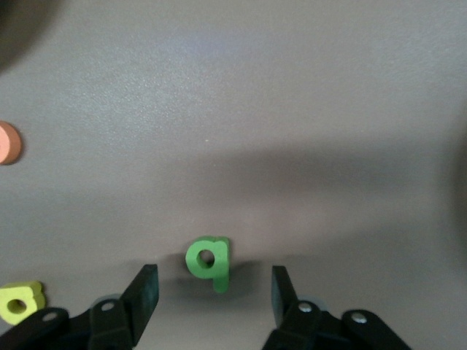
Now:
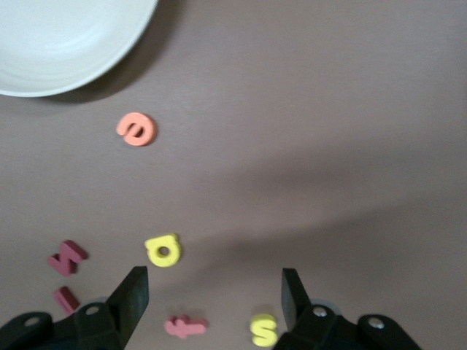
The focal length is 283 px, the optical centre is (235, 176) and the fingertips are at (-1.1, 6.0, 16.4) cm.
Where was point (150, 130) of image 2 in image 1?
[5, 147]
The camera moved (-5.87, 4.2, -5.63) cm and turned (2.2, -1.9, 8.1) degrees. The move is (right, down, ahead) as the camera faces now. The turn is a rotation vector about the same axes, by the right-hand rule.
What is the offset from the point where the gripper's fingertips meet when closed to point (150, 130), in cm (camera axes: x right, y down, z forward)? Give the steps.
Same point in image 1: (5, 147)
Lens distortion: small
With the camera's turn undone = (5, 147) rotated by (-2.2, 1.9, -8.1) degrees = (19, 190)
Disparity in x = 19 - 150 = -131 px
Pixels from centre = 19 - 235 = -216 px
Depth = (focal length * move right - pixels from centre * move ahead) / disparity = (283 * (-5.87) - (-216) * (-5.63)) / (-131) = (-1661.21 - 1216.08) / (-131) = -2877.29 / (-131) = 22.0 cm
Right of the camera = (x - centre x) * depth / focal length = (150 - 235) * 22.0 / 283 = -6.6 cm
Down from the camera = (y - centre y) * depth / focal length = (130 - 176) * 22.0 / 283 = -3.6 cm
From the fingertips = (right, down, depth) - fingertips = (-6.6, -3.6, 22.0) - (-1.1, 6.0, 16.4) = (-5.5, -9.6, 5.6) cm
Would the fingertips close on that exact spot? no
